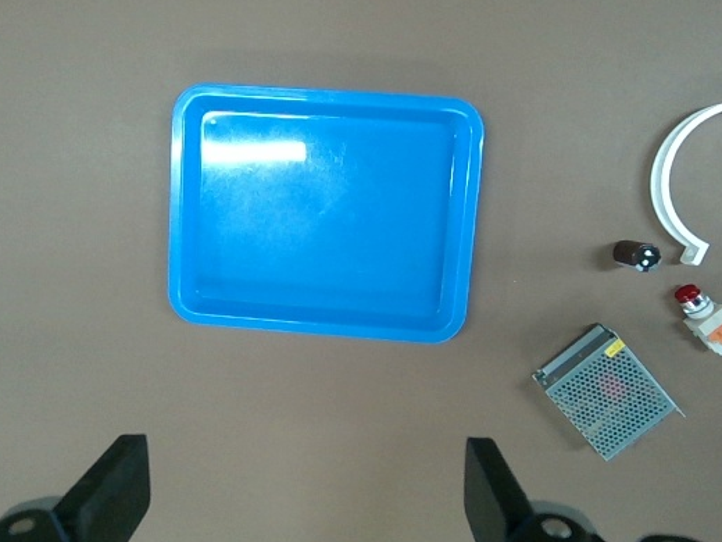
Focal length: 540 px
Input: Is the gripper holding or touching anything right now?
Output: No, the dark gripper fingers are open and aren't holding or touching anything.
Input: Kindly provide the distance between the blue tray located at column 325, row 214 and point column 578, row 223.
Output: 285 mm
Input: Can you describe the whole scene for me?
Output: An empty blue tray lies on a plain grey-brown surface. To its right are a white curved piece, a small black cylinder, a red-topped part with a pale body, and a metal box with a perforated cover. Two dark gripper fingers show at the bottom edge.
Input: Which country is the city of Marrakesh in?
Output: Marrakesh is in Morocco.
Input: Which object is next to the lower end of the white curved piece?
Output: A small black cylinder is next to the lower end of the white curved piece.
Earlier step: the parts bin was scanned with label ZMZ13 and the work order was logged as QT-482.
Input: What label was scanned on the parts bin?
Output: The parts bin's label was ZMZ13.
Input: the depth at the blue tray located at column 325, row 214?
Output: 612 mm
